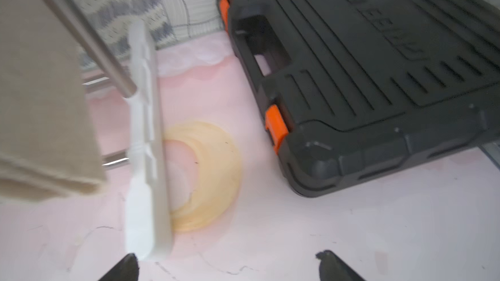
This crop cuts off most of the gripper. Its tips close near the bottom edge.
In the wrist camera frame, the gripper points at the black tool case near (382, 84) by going up.
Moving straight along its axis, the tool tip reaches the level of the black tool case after 0.142 m.
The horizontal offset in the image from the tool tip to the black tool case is 0.156 m to the right.
